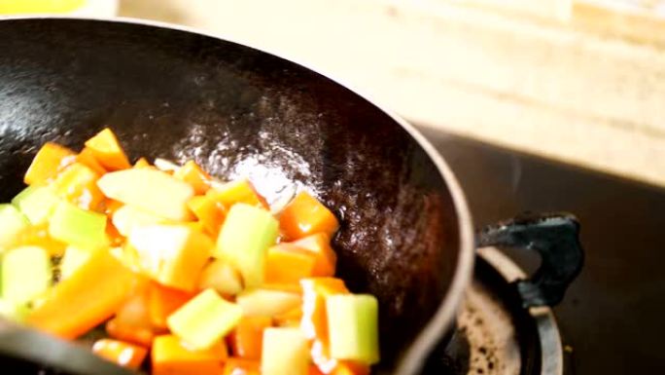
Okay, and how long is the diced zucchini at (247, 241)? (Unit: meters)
Around 0.027 metres, longest side.
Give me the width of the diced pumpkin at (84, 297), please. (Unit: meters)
Maybe 0.017 metres.
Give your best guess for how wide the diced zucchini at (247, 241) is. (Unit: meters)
Probably around 0.019 metres.
